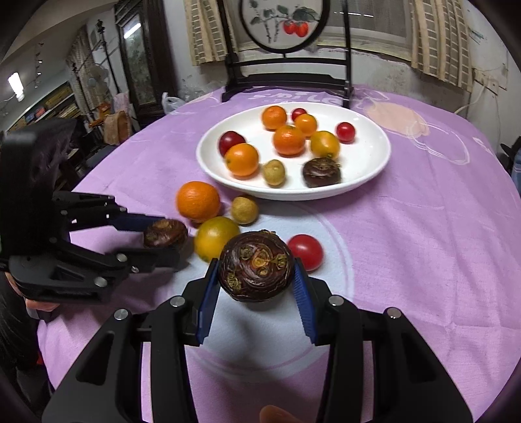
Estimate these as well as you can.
what depth is the orange at (198,201) at
(A) 37cm (B) 18cm
=> B
need width of the dark brown fruit at (256,262)
Use centimetres.
=> 4cm
What's the distance from my viewpoint to the white plate?
(A) 15cm (B) 22cm (C) 34cm (D) 10cm
=> B
Compute the norm of the vector from the red tomato at (304,247) to the white plate at (362,159).
(A) 28cm (B) 16cm
=> B
Of the dark brown fruit at (256,262) and the red tomato at (304,247), which is a longer way from the camera?
(A) the dark brown fruit (B) the red tomato
=> B
